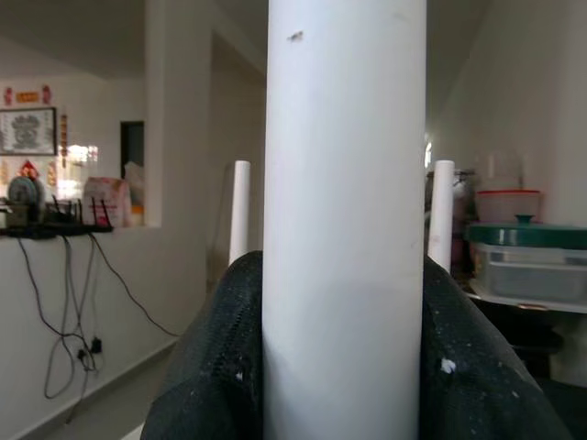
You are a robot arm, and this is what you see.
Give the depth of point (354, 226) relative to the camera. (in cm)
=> That's 6.2cm.
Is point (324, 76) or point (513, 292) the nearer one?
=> Looks like point (324, 76).
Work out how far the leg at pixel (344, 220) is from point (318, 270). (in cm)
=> 1.0cm
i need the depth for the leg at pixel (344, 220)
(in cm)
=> Around 6.2cm.
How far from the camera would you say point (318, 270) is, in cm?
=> About 6.3cm from the camera.
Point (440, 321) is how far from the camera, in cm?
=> It's roughly 6.6cm from the lens.
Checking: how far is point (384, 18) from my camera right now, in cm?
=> Its depth is about 6.1cm.
